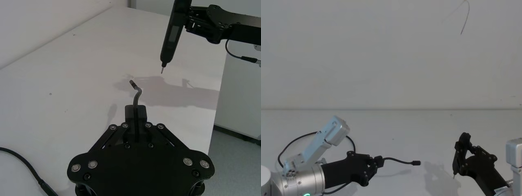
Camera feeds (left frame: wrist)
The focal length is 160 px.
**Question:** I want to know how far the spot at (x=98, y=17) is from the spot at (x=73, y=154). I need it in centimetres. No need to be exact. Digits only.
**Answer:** 63

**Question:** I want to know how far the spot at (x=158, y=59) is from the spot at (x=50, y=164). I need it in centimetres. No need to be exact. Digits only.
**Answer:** 38

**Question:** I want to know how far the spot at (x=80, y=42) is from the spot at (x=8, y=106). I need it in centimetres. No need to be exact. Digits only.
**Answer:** 31

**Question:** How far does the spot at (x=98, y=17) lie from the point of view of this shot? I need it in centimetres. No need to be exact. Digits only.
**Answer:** 71

